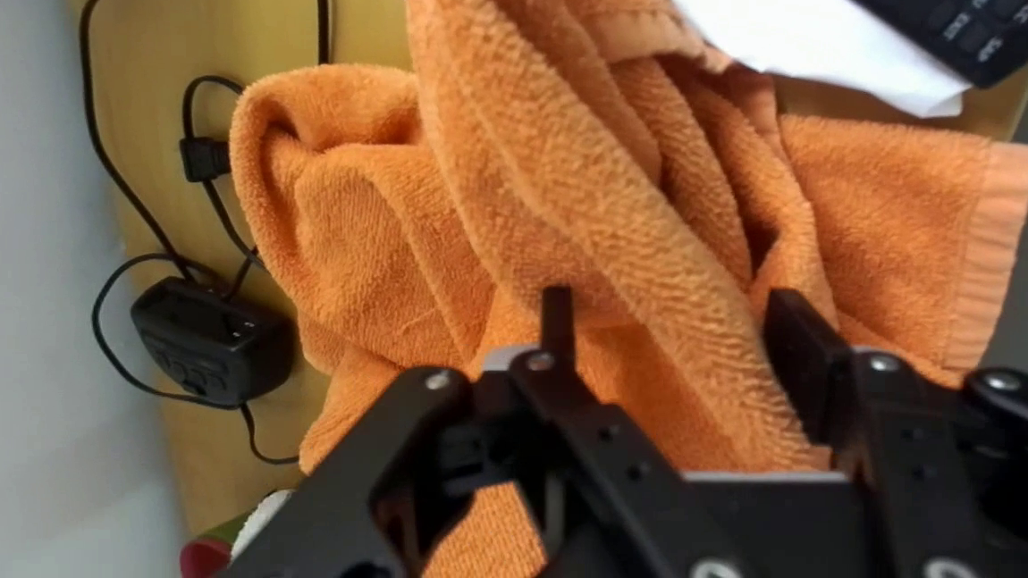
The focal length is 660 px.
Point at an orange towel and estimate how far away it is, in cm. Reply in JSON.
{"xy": [583, 159], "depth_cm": 13.8}
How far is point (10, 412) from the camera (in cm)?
46.4
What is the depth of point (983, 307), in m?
0.18
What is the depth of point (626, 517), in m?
0.08
